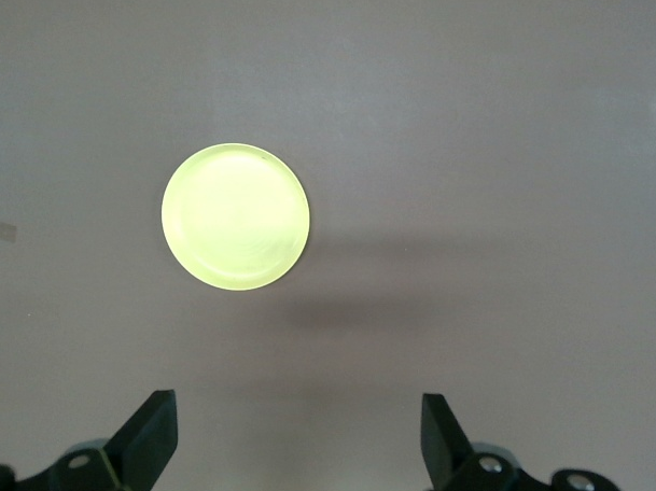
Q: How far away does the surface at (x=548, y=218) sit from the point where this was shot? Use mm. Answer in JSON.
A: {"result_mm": 538}
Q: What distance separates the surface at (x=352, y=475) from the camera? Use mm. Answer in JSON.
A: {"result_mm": 600}
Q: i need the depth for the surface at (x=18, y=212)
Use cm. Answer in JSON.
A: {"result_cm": 54.3}
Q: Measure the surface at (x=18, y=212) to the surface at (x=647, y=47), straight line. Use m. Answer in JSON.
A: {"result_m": 0.818}
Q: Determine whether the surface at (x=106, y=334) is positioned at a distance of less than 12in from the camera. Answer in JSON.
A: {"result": false}
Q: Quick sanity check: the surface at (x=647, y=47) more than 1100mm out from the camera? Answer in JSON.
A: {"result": false}
